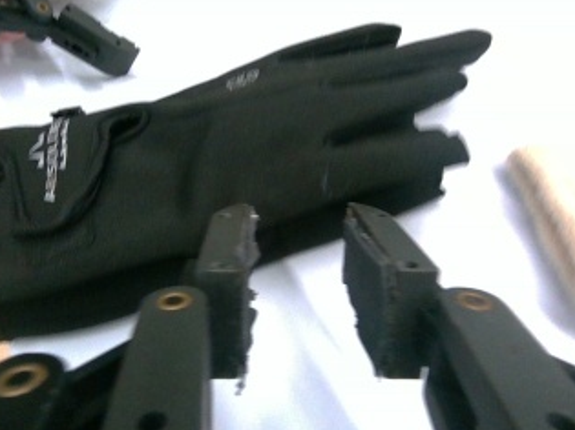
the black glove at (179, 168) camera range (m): 0.152
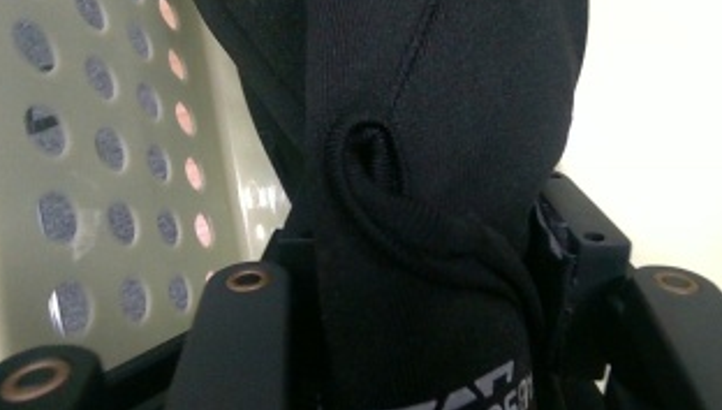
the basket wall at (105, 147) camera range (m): 0.105
